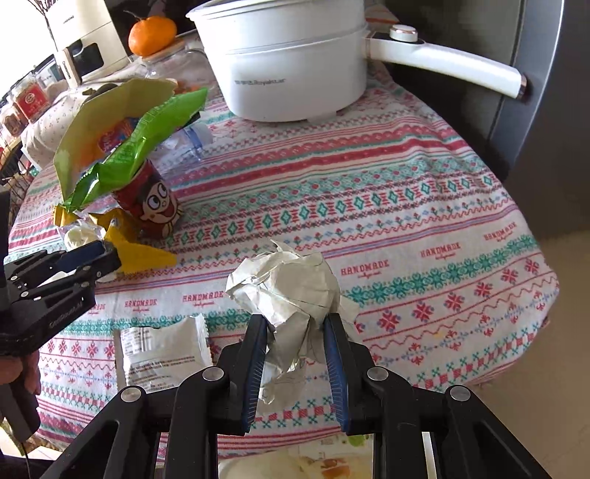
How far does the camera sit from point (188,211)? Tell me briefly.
About 0.292 m.
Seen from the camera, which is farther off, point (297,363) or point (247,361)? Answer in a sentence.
It would be point (297,363).
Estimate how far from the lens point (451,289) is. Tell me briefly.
Approximately 0.200 m.
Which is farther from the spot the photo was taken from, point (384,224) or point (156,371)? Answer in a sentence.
That's point (384,224).
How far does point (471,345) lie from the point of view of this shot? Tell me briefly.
0.163 m, roughly.
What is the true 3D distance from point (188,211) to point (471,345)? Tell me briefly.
Somewhere around 0.303 m.
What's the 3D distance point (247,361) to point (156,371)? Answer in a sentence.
It comes to 0.167 m.
